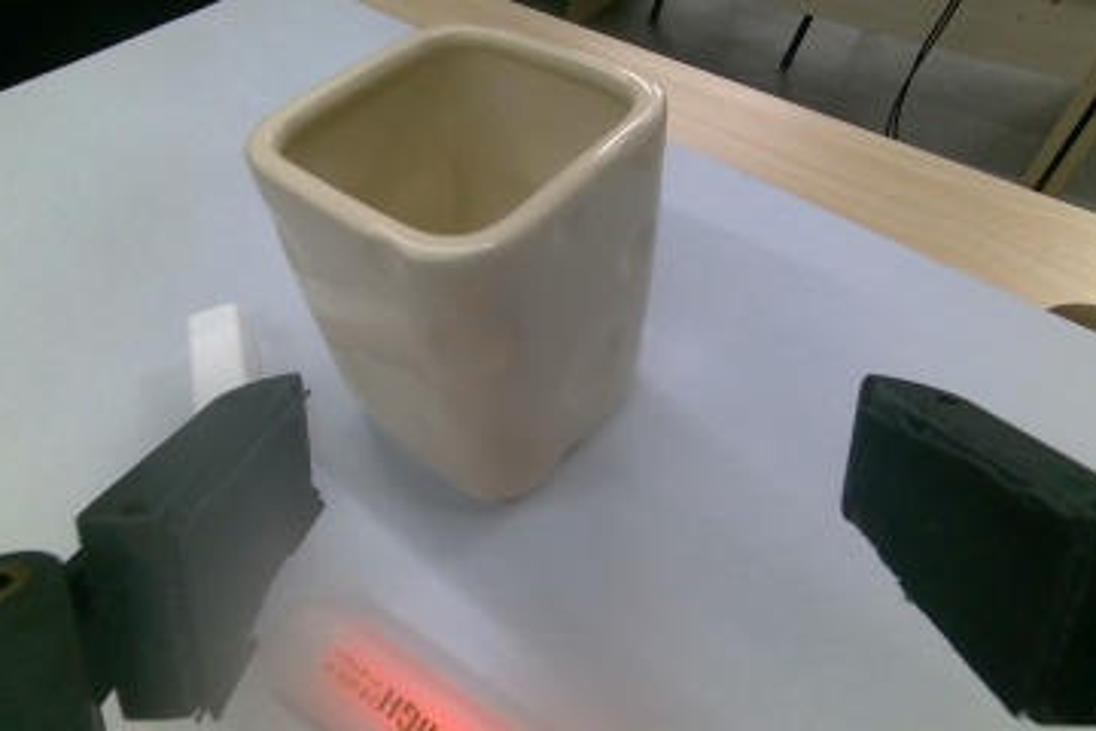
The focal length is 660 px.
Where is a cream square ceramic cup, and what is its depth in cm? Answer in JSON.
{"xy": [473, 251], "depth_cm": 12.5}
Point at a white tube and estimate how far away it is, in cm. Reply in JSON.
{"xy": [220, 348], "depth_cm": 23.2}
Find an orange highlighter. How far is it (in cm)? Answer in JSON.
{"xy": [397, 686], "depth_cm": 16.5}
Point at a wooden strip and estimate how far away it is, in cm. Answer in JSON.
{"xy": [920, 184], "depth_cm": 32.7}
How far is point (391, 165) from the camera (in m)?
0.195
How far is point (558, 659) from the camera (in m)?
0.180
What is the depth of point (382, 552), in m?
0.203
